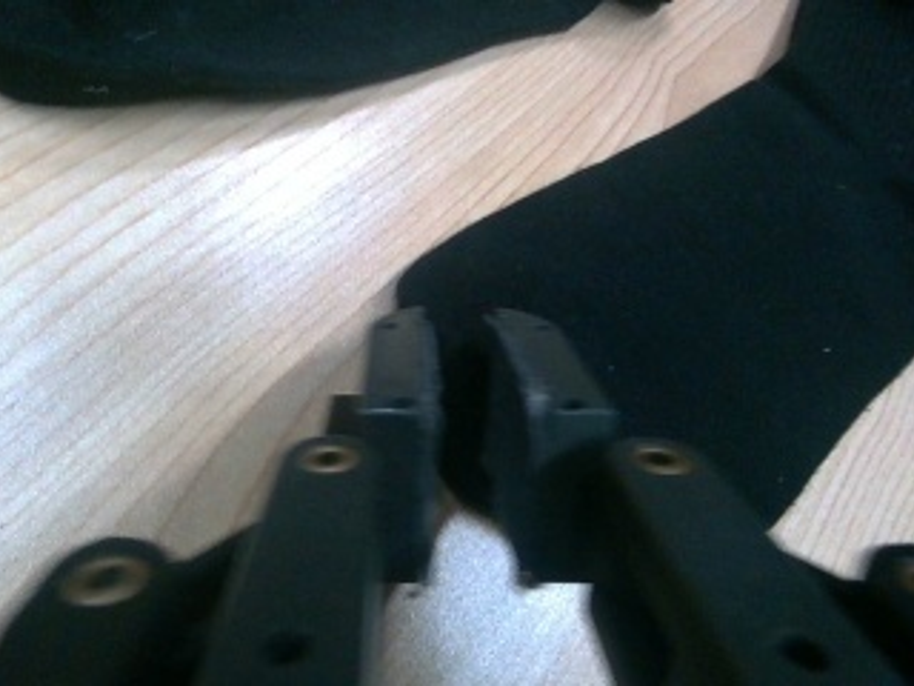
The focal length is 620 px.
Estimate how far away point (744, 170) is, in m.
0.157
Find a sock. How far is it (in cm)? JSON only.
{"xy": [58, 50], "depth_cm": 10.8}
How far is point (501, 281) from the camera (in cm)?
11.0
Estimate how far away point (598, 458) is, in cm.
7.3
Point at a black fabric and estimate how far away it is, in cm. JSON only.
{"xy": [749, 264], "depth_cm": 14.4}
